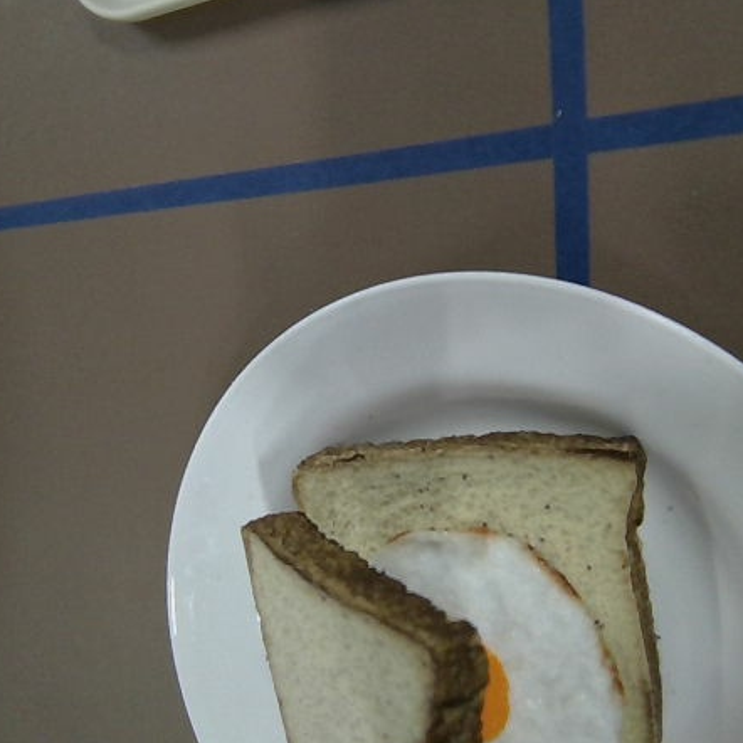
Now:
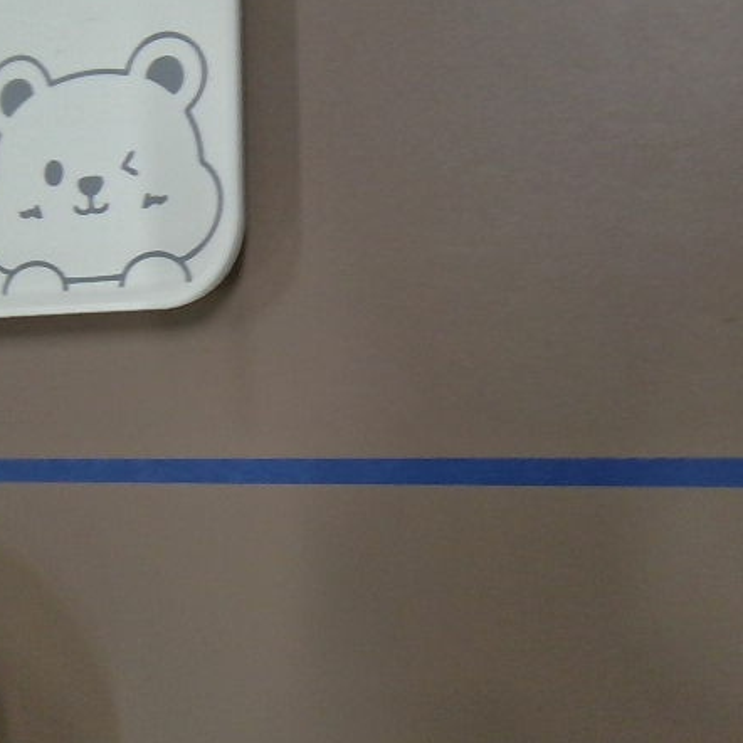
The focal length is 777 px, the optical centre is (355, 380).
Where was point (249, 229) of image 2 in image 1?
out of view
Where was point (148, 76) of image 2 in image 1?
out of view
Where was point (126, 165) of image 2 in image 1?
out of view
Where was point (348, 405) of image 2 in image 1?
out of view
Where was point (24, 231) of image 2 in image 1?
out of view
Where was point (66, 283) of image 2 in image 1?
out of view
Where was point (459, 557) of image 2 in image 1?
out of view
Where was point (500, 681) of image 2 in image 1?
out of view
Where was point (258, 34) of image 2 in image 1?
out of view
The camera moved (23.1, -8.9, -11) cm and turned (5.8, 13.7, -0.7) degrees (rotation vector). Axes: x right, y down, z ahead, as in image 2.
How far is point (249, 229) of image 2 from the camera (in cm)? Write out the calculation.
Match in image 1: out of view, so can't triangulate
Estimated depth ≈ 30.9 cm
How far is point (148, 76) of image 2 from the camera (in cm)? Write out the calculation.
Match in image 1: out of view, so can't triangulate
Estimated depth ≈ 31.9 cm
